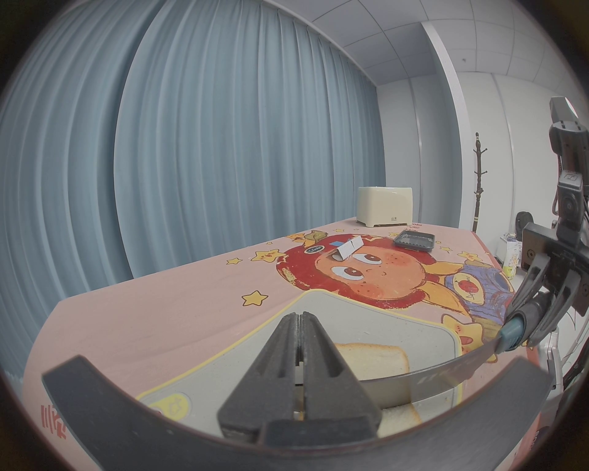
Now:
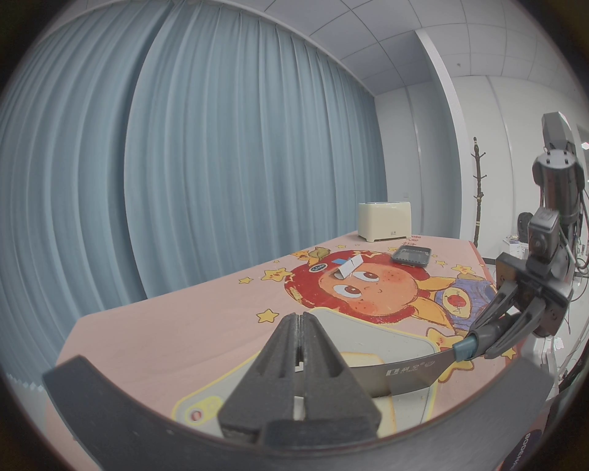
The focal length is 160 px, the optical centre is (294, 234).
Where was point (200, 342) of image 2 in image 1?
[174, 327]
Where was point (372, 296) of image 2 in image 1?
[376, 278]
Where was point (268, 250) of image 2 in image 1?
[263, 234]
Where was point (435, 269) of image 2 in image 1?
[440, 254]
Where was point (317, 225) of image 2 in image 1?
[314, 212]
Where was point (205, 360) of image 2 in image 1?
[176, 348]
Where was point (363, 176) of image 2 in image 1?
[362, 165]
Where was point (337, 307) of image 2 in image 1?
[336, 289]
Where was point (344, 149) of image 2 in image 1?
[344, 137]
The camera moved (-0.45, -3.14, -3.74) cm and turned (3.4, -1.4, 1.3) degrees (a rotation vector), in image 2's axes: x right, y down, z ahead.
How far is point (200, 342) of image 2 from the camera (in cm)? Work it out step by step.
In image 1: (174, 327)
Lens distortion: too large to triangulate
Estimated depth ≈ 18.3 cm
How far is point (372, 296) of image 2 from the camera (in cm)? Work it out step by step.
In image 1: (376, 278)
Lens distortion: too large to triangulate
Estimated depth ≈ 27.1 cm
